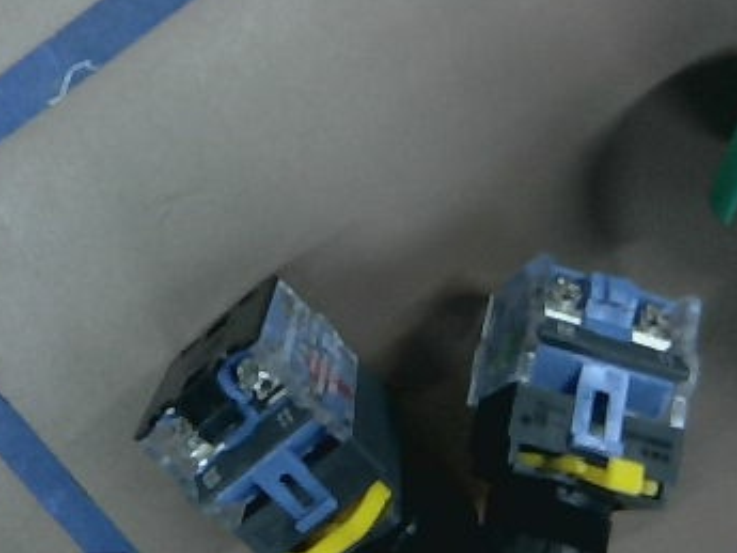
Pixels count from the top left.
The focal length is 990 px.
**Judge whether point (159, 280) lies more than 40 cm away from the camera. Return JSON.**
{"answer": false}

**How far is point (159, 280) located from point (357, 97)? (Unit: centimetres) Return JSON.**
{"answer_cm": 5.5}

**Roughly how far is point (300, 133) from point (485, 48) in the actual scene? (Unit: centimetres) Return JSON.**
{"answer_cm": 3.9}

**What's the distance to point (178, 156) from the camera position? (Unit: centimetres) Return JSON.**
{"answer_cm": 19.1}

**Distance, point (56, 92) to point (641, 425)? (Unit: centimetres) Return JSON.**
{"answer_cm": 12.2}

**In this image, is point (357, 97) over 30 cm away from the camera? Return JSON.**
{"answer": false}

